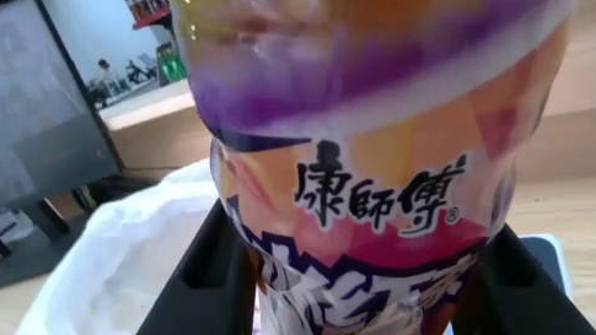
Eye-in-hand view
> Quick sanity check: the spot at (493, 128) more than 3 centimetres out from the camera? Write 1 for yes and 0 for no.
1
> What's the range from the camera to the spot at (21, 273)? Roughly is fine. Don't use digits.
Seventy-one centimetres
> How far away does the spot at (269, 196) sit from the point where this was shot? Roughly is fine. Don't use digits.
Seven centimetres
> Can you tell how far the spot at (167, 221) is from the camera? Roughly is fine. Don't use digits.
Forty-five centimetres
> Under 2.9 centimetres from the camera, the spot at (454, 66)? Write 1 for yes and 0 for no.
0
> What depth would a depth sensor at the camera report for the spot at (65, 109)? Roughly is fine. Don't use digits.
Sixty-four centimetres
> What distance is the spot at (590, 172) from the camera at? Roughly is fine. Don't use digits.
Thirty-five centimetres
